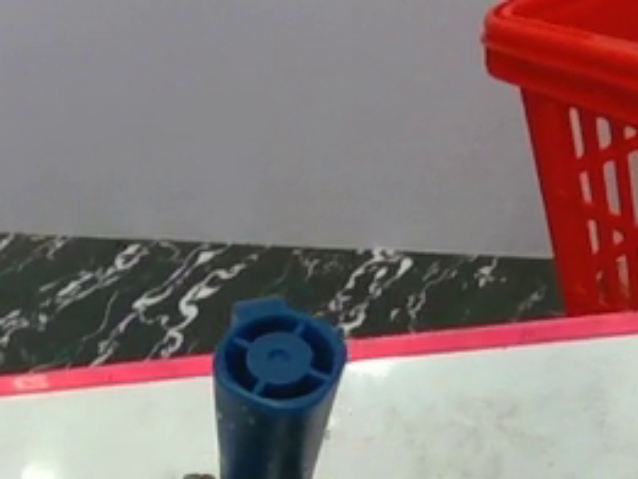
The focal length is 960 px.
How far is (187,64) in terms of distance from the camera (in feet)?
2.488

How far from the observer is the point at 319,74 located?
717mm

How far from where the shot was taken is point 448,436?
9.73 inches

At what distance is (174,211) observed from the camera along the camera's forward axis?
0.838 m

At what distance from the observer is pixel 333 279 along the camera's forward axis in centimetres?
73.8

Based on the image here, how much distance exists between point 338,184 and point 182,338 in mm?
172

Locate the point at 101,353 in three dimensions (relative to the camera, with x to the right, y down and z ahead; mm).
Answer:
(-162, 84, 702)

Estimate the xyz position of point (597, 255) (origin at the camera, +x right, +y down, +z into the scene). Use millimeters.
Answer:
(119, 8, 417)

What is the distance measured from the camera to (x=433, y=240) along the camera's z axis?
746mm

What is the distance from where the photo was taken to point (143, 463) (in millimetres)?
261

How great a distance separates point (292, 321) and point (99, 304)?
70.5cm

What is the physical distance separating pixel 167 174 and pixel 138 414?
0.569 metres

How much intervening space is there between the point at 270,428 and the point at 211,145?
708 millimetres

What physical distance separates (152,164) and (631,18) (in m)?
0.472

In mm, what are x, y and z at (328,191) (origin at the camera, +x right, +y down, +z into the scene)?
(7, -35, 764)

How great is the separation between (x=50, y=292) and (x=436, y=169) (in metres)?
0.340

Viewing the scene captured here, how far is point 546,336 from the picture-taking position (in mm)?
251

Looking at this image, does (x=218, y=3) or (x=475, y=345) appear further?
(x=218, y=3)

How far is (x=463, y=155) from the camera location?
2.302 ft
